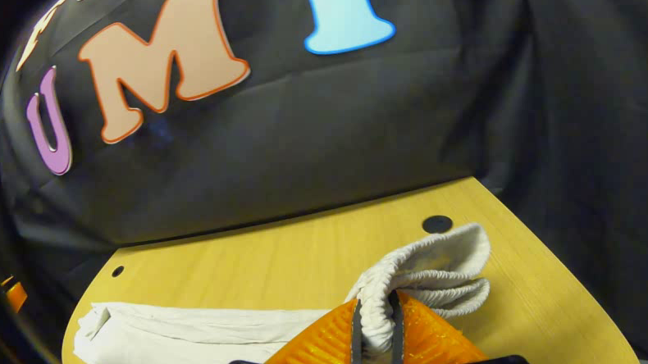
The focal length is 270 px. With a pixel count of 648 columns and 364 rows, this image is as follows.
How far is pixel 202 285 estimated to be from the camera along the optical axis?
448mm

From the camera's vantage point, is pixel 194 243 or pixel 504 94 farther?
pixel 194 243

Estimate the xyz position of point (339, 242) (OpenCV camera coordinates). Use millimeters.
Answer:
(28, 127, 477)

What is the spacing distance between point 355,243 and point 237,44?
0.465 m

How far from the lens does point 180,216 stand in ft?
1.946

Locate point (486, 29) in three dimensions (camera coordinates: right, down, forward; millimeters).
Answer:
(295, -349, 358)

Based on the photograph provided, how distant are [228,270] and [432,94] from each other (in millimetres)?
555

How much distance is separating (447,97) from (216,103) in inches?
17.41

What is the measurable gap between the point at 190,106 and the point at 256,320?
1.439 feet

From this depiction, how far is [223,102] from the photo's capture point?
0.453 m

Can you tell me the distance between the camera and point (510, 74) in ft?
1.341

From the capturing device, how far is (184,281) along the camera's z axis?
0.472 metres

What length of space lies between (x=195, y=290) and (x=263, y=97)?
43.5 cm

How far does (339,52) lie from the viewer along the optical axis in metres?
0.409

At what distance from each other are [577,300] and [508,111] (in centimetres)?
46.0

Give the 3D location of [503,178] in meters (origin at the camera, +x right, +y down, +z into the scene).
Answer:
(0.418, -0.013, 0.514)

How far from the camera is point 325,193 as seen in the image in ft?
1.827

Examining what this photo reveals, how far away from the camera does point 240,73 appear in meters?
0.426

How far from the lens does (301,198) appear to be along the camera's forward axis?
0.561m
